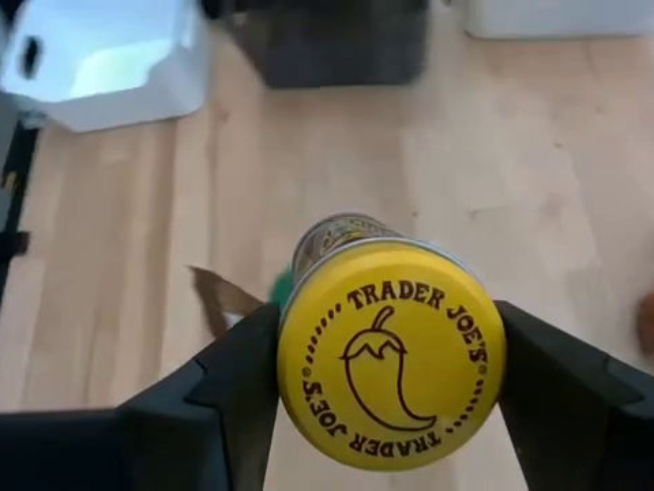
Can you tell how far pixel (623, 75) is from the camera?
Depth: 39.0 cm.
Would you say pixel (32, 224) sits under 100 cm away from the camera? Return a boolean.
True
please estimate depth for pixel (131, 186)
Looks like 47.3 cm.
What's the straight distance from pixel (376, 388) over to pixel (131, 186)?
Just about 44.8 cm.
